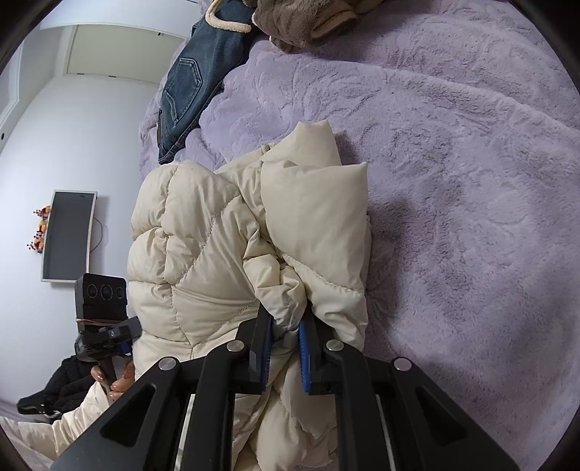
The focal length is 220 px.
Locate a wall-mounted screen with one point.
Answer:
(67, 236)

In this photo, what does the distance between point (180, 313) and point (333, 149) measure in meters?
0.12

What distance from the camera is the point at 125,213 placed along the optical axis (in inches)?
56.92

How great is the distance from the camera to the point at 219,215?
11.0 centimetres

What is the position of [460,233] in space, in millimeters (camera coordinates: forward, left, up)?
(67, -69, 5)

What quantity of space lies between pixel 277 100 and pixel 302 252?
0.14 metres

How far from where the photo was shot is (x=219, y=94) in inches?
10.83

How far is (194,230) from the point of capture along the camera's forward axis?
11.1cm

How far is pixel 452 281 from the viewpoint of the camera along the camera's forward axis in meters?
0.07

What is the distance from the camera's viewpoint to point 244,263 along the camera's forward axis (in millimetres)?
107

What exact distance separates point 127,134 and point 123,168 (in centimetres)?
42.6

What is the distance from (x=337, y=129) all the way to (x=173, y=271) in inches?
4.89

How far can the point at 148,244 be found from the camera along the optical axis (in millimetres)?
121

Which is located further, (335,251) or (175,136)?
(175,136)

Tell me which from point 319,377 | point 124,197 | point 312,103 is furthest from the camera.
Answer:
point 124,197

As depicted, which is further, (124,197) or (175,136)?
(124,197)

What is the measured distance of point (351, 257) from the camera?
8.2 cm

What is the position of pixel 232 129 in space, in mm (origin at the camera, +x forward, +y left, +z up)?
(216, 57, 129)
